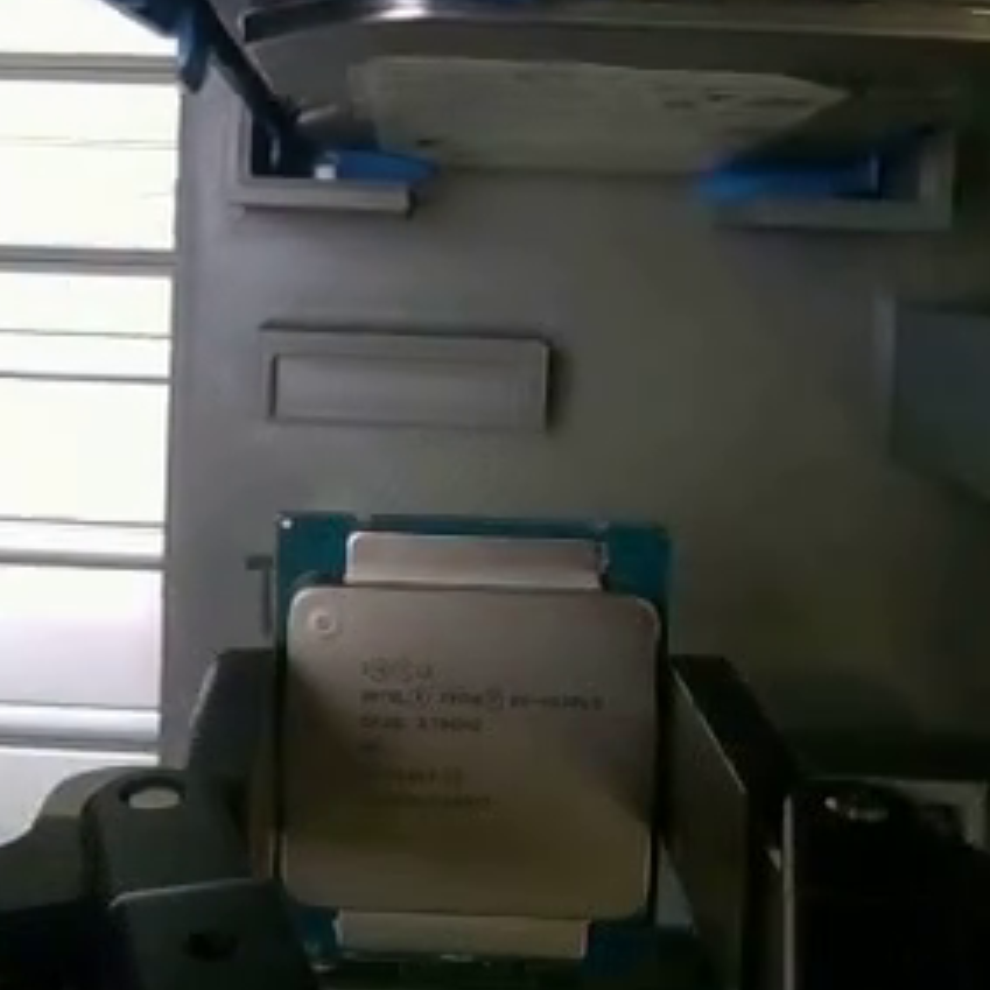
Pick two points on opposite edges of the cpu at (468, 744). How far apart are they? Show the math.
Actual size ≈ 4.4 cm
Edges: (465, 951), (472, 521)
Apparent size = √((472 − 465)² + (951 − 521)²) = 430 px
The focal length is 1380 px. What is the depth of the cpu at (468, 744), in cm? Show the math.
Distance = focal length × actual size / apparent size = 1380 × 4.4 / 430 = 14.1 cm
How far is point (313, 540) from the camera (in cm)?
15.6
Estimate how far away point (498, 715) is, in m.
0.140
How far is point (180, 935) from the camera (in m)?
0.082
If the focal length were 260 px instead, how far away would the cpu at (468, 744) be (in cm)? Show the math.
Distance = focal length × actual size / apparent size = 260 × 4.4 / 430 = 2.7 cm
